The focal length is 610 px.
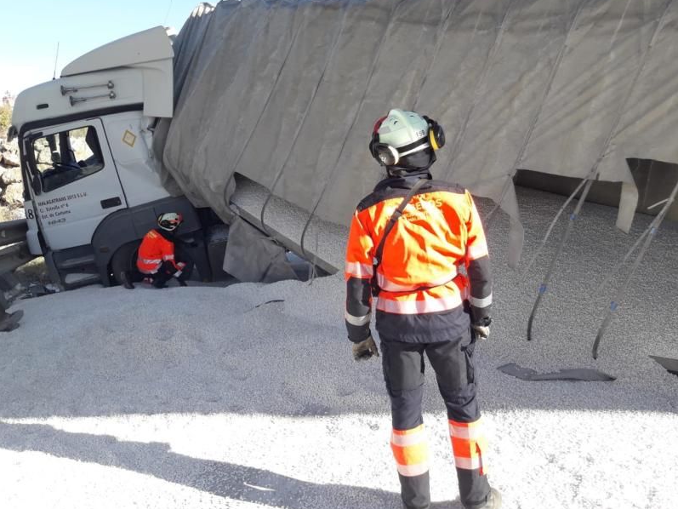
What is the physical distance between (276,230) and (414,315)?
405 cm

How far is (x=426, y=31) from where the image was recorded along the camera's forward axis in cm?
541

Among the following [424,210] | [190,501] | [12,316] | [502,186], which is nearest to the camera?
[424,210]

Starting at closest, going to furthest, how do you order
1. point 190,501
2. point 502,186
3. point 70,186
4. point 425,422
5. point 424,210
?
point 424,210, point 190,501, point 425,422, point 502,186, point 70,186

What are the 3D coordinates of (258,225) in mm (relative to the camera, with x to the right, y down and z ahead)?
(-903, -328, 6823)

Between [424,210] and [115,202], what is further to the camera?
[115,202]

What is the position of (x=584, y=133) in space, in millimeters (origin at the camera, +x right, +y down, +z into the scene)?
(1715, -847, 4299)

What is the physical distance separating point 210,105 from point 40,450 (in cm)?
478

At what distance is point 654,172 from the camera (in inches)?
213

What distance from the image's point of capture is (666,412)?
137 inches

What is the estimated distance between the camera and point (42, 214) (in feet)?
25.5

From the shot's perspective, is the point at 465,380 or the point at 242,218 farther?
the point at 242,218

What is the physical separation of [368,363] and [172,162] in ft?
14.3

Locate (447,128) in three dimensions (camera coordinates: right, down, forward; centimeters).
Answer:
(90, -105, 509)

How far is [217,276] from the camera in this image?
799 centimetres

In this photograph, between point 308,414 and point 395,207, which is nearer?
point 395,207

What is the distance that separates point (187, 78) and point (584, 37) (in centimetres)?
501

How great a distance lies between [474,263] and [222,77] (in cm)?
545

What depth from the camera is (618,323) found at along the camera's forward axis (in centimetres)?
434

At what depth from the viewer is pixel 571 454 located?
3185mm

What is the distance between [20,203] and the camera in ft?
49.1

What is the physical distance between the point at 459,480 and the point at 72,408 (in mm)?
2716

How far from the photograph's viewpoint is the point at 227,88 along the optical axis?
23.3 ft
